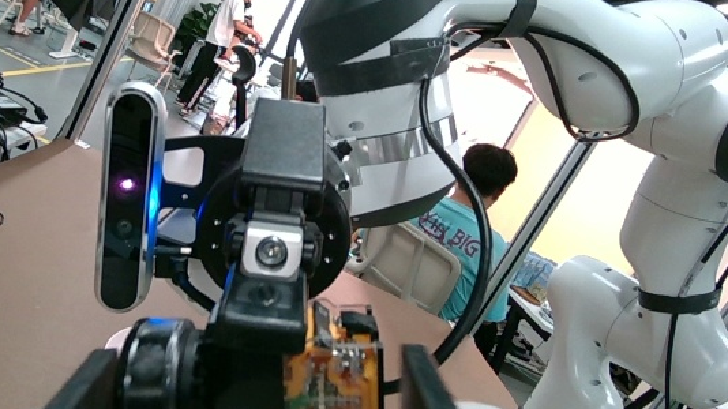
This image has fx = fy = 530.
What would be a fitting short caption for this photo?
White robot arm in a busy lab
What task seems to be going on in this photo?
A robot seems to be working at a brown tabletop with an orange electronic assembly near its gripper.
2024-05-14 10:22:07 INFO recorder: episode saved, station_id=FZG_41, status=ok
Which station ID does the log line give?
The station ID is FZG_41.
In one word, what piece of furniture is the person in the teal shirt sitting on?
Chair
How far apart are the jaw tips and the point seen at (336, 401)? Report lengths in centimetres. Number only.
2.6
